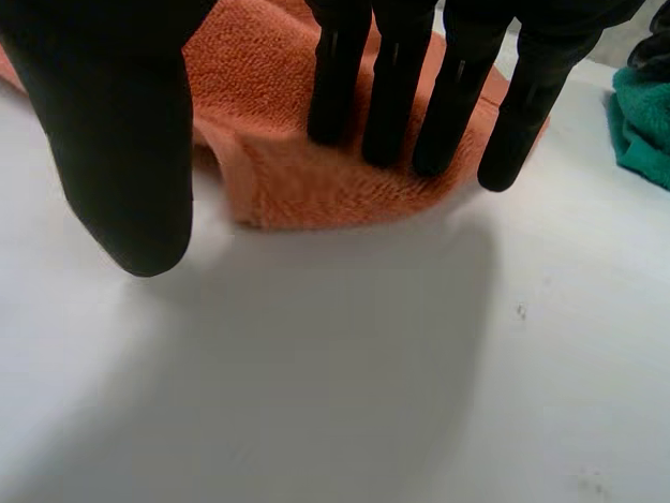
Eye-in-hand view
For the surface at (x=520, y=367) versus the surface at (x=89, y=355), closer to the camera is the surface at (x=89, y=355).
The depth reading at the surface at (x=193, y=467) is 9 centimeters.
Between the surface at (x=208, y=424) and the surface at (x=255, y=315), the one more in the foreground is the surface at (x=208, y=424).
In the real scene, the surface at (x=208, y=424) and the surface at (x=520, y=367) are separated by 9 centimeters, point to point.
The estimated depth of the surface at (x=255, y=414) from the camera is 10 centimeters.
